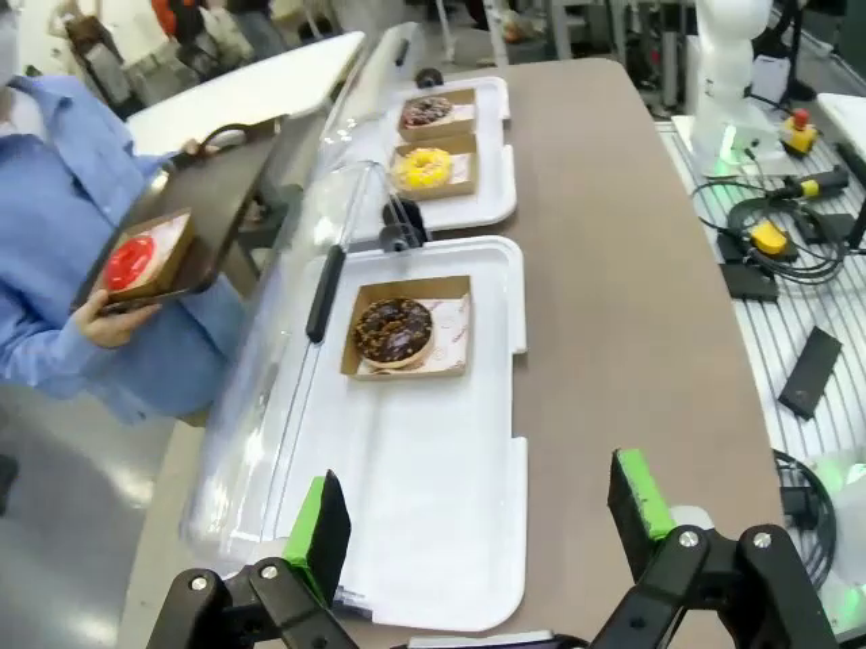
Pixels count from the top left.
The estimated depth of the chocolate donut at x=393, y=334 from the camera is 53.8 centimetres.
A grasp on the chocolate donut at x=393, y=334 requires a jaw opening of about 9.1 centimetres.
